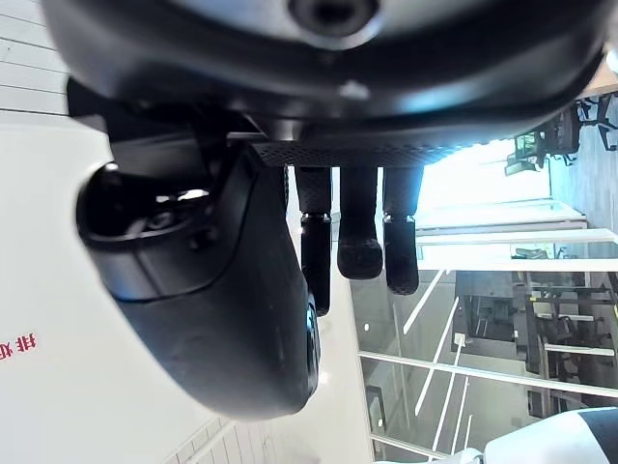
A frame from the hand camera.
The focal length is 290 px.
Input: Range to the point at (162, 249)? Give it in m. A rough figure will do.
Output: 0.04 m
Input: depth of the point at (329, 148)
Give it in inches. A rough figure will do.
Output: 3 in
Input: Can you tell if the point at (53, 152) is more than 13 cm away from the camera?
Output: yes
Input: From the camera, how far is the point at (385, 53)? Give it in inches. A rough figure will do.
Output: 2 in
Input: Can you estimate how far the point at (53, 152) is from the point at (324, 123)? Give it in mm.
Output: 253 mm
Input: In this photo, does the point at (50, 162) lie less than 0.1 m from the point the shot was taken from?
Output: no
